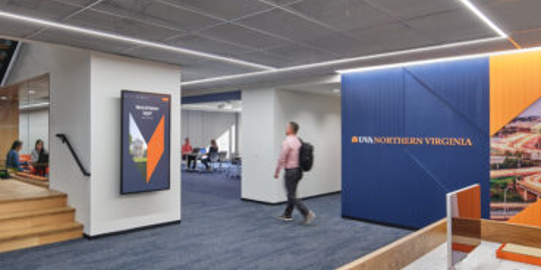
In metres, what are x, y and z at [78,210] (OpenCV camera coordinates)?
(-2.84, 1.11, 5.53)

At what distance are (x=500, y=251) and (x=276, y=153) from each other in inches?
230

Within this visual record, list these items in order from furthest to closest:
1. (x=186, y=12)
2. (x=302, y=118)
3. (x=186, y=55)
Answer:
(x=302, y=118) > (x=186, y=55) > (x=186, y=12)

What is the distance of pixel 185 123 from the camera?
17.6 metres

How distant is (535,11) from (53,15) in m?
4.49

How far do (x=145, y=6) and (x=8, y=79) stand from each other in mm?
6337

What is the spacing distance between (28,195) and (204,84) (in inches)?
172

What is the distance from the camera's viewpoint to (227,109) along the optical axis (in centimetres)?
1841

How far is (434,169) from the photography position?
6.25 metres

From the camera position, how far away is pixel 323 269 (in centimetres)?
441

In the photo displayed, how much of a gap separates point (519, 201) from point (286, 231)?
10.2ft

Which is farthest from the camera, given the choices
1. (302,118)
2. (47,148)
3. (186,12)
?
(302,118)

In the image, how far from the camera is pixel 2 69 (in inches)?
269

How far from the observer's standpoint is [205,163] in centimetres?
1436

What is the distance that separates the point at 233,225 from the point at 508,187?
3896 millimetres

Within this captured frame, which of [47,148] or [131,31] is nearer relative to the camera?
[131,31]

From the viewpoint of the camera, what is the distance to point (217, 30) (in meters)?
4.30

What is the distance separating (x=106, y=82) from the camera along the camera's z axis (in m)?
5.46

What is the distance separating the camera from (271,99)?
8.34m

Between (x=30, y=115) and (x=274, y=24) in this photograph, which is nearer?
(x=274, y=24)

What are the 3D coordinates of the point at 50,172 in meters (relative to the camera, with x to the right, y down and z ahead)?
(-3.70, 0.62, 6.25)

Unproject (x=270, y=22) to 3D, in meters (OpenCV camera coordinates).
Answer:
(-0.02, -1.14, 4.07)

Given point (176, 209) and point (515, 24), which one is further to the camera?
point (176, 209)
